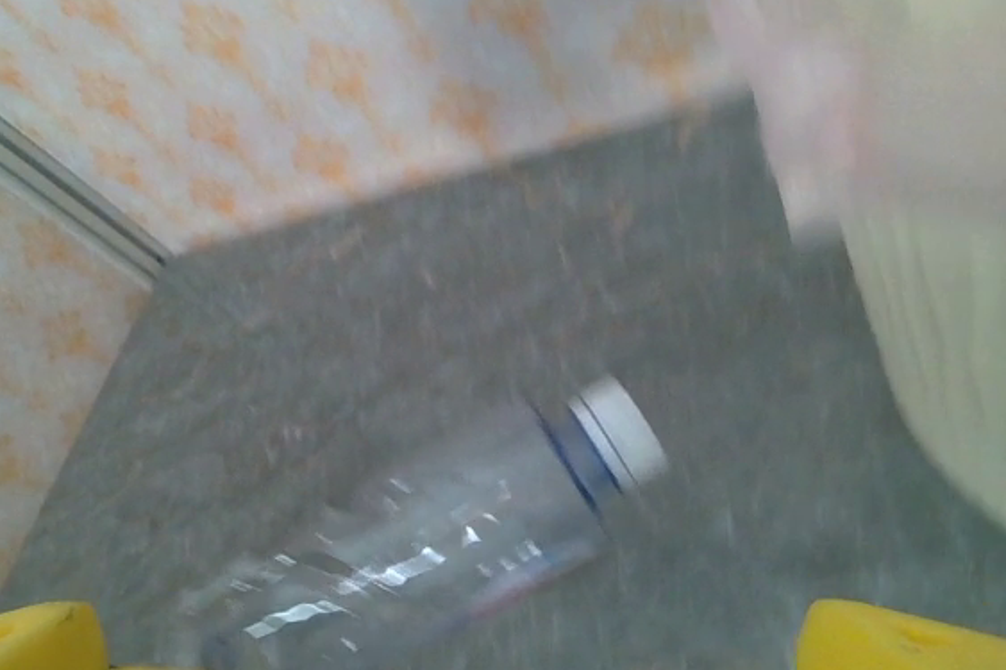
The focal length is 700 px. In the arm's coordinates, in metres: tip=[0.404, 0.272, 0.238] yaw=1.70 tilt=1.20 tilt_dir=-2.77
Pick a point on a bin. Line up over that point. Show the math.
Bin: at (940, 308)
Spot straight below the gripper: below the image
Offset right in the image ≈ 0.086 m
Offset up in the image ≈ 0.084 m
Image right, in the arm's axes = (cos(yaw), sin(yaw)) = (cos(1.70), sin(1.70)) = (-0.129, 0.992)
Image up, in the arm's axes = (-sin(yaw), cos(yaw)) = (-0.992, -0.129)
Move = offset right · image right + offset up · image up = 0.086 · (-0.129, 0.992) + 0.084 · (-0.992, -0.129) = (-0.094, 0.074) m
Target = tip + move = (0.404, 0.272) + (-0.094, 0.074) = (0.310, 0.346) m
Distance to move = √((-0.094)² + 0.074²) = 0.120 m
Already lined up (within 0.02 m)? 0.120 ≥ 0.02, so no
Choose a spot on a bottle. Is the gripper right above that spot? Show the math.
Bottle: at (404, 563)
Spot straight below the gripper: below the image
Offset right in the image ≈ -0.079 m
Offset up in the image ≈ 0.065 m
Image right, in the arm's axes = (cos(yaw), sin(yaw)) = (cos(1.70), sin(1.70)) = (-0.129, 0.992)
Image up, in the arm's axes = (-sin(yaw), cos(yaw)) = (-0.992, -0.129)
Move = offset right · image right + offset up · image up = -0.079 · (-0.129, 0.992) + 0.065 · (-0.992, -0.129) = (-0.054, -0.087) m
Target = tip + move = (0.404, 0.272) + (-0.054, -0.087) = (0.350, 0.185) m
Distance to move = √((-0.054)² + (-0.087)²) = 0.102 m
Lined up (within 0.02 m)? 0.102 ≥ 0.02, so no
